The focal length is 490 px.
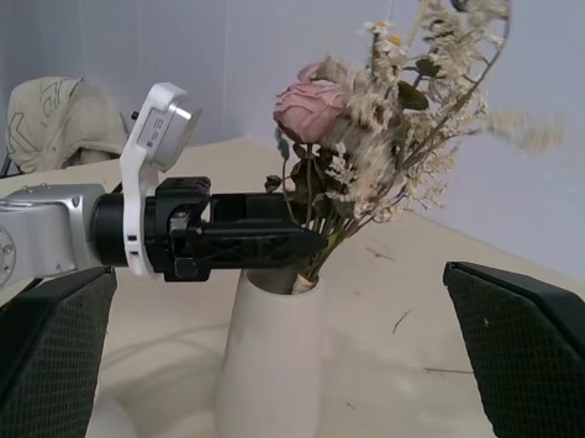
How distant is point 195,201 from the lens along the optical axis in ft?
0.88

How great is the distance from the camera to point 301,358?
0.30 metres

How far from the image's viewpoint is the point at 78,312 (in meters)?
0.08

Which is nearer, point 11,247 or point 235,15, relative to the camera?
point 11,247

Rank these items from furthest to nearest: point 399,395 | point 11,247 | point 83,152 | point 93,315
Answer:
point 83,152 > point 399,395 > point 11,247 > point 93,315

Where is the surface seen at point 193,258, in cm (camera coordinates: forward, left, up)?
(26.5, 5.5, -2.2)

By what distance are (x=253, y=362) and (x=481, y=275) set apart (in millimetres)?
244

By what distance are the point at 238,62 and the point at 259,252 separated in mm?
765

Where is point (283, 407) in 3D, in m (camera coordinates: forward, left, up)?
(0.316, 0.006, -0.124)

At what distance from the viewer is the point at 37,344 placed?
0.209 feet

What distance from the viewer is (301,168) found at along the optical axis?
11.59 inches

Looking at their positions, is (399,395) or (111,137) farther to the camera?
(111,137)

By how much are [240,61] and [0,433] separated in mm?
963

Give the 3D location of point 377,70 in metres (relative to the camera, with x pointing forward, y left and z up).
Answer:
(0.271, -0.045, 0.079)

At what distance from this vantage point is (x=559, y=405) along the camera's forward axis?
7.0 cm

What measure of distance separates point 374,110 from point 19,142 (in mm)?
1243

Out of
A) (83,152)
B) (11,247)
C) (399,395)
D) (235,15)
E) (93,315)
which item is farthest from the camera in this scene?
(83,152)

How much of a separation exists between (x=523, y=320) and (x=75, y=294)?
72 millimetres

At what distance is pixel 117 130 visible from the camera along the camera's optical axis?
47.89 inches

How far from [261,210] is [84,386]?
0.21m

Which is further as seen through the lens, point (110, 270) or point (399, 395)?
point (399, 395)

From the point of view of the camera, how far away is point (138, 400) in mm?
378

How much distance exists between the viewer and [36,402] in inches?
2.42
